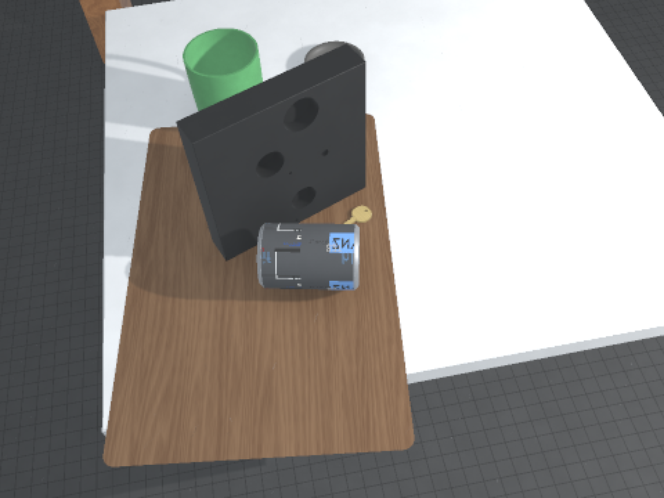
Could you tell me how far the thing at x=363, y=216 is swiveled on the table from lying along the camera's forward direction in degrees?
56 deg

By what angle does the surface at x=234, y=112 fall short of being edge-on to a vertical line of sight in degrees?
90 deg

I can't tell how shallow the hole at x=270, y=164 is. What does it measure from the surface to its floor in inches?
0.8 inches

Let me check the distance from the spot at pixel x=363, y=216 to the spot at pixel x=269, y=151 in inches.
6.8 inches

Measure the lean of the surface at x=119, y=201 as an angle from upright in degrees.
90 deg

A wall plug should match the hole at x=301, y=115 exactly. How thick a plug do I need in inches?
1.7 inches

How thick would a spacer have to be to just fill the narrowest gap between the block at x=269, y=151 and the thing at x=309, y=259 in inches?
0.5 inches

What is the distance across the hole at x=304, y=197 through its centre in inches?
1.3 inches

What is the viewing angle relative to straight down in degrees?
35 deg

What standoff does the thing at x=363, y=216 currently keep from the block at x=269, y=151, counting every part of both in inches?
0.9 inches

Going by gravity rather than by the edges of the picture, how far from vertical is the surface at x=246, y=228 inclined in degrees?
0 deg

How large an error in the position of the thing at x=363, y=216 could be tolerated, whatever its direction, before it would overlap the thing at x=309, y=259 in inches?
1.4 inches

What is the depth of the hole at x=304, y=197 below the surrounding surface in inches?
0.6 inches

